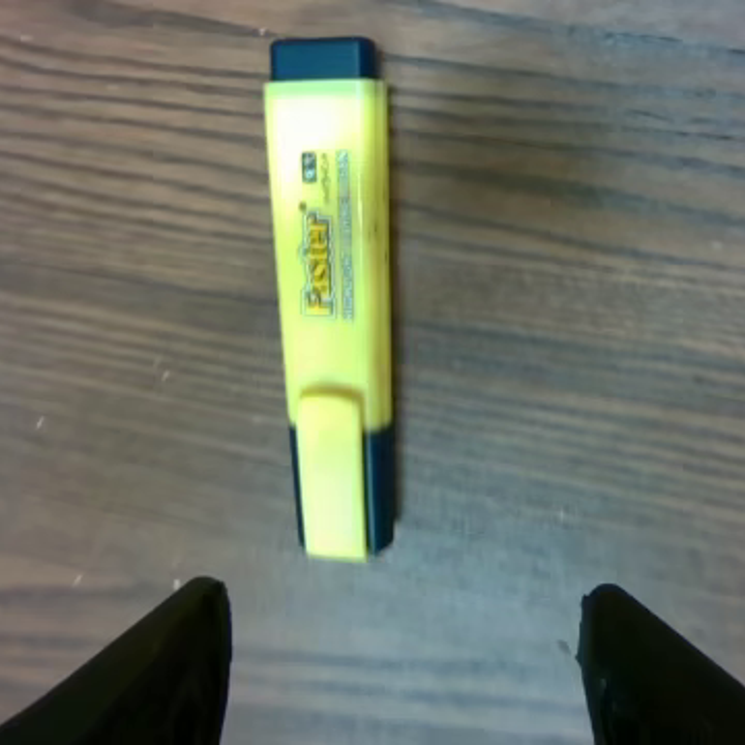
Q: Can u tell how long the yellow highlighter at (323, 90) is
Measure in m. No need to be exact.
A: 0.12 metres.
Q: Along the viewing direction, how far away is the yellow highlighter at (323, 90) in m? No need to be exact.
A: 0.13 metres.
